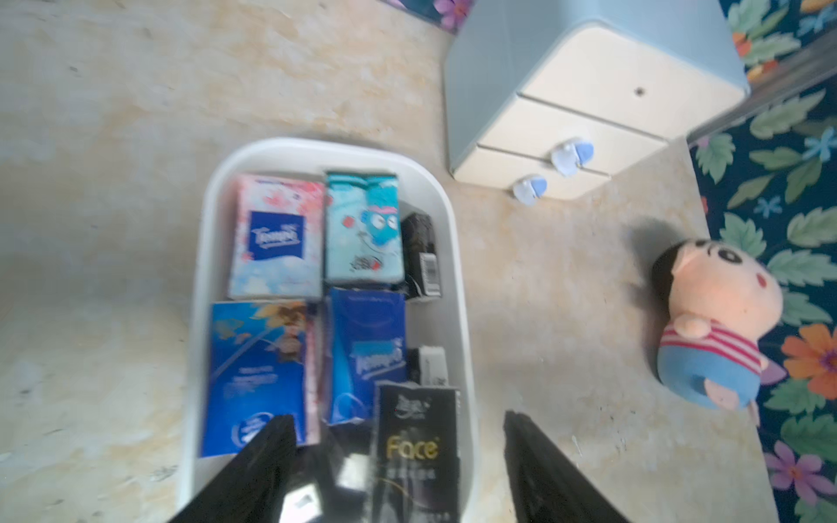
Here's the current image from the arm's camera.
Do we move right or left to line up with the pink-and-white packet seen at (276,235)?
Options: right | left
left
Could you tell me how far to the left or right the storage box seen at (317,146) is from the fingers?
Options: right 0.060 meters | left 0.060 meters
left 0.060 meters
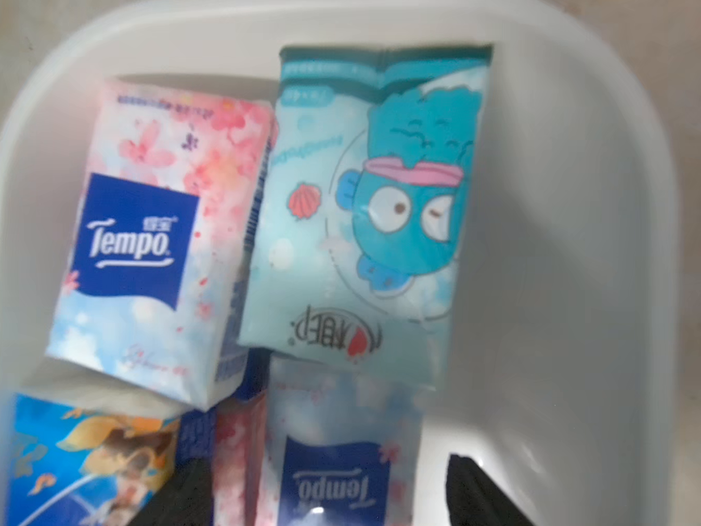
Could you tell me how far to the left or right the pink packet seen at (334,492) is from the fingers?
Right 0.006 meters
